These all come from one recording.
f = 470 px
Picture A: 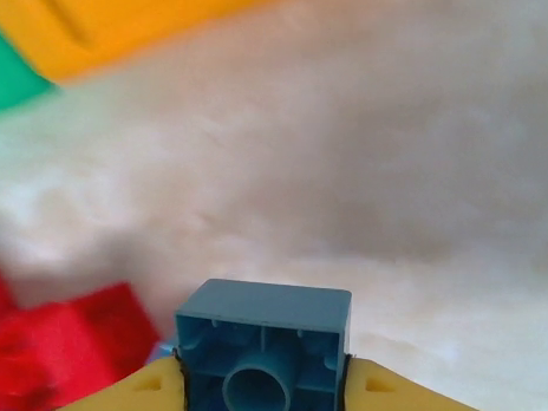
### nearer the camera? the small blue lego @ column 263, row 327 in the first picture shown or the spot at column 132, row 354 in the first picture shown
The small blue lego @ column 263, row 327 in the first picture shown.

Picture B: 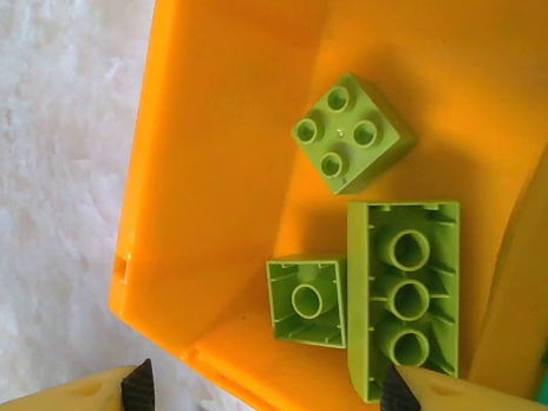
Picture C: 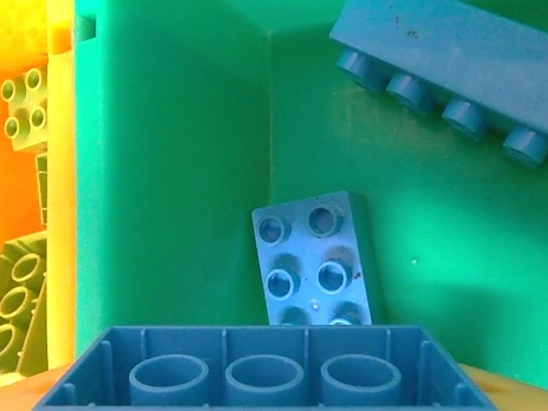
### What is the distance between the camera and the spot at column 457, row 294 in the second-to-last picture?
Approximately 14.1 cm.

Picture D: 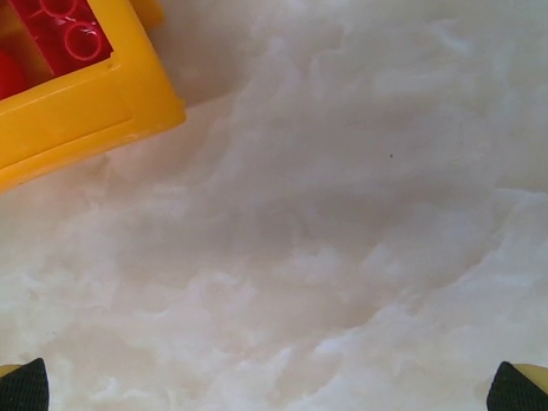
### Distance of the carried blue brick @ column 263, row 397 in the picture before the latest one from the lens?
Approximately 6.9 cm.

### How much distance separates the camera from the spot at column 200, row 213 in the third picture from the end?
Approximately 16.4 cm.

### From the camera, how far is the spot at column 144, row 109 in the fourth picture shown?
Approximately 14.9 cm.

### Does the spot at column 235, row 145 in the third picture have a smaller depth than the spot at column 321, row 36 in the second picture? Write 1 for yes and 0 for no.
1

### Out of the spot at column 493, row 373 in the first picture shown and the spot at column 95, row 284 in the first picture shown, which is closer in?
The spot at column 493, row 373 in the first picture shown.

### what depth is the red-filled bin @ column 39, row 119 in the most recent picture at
Approximately 14.8 cm.

